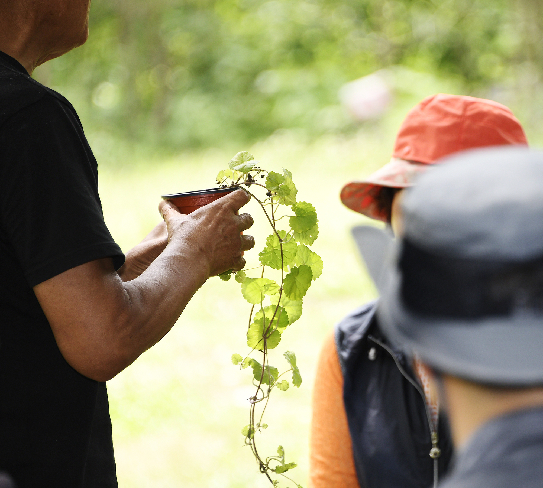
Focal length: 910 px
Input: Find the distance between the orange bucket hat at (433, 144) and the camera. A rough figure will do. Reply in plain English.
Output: The depth at the orange bucket hat at (433, 144) is 148 cm.
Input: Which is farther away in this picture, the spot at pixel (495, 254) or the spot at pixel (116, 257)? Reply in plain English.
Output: Between the spot at pixel (495, 254) and the spot at pixel (116, 257), the one lying at greater depth is the spot at pixel (116, 257).
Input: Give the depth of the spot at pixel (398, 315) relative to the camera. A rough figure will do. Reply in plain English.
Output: From the lens, the spot at pixel (398, 315) is about 87 cm away.
